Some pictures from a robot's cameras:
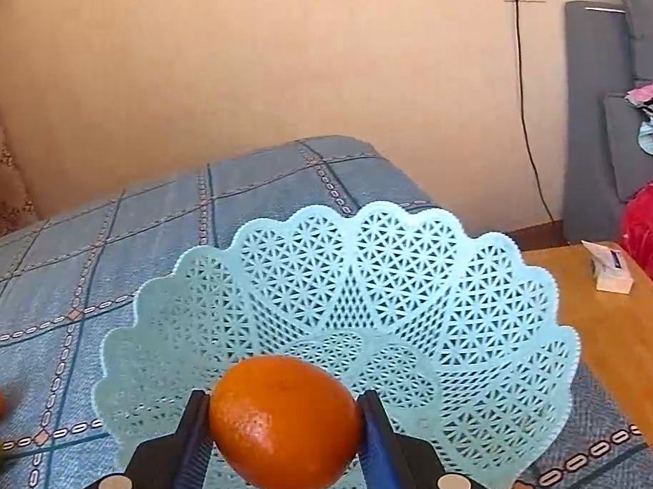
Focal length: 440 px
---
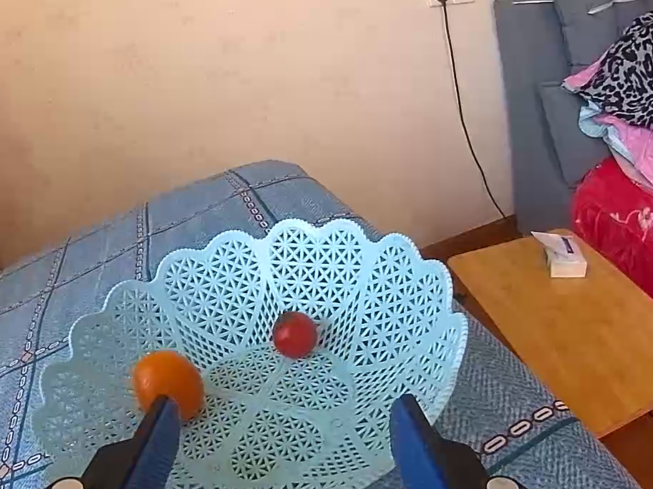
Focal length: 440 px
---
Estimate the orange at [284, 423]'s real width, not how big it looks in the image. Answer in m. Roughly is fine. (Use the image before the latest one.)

0.04

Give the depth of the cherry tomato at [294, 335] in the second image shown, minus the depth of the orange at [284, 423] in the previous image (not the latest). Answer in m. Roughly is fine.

0.15

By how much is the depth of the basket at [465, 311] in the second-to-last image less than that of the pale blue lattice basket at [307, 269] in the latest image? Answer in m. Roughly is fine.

0.06

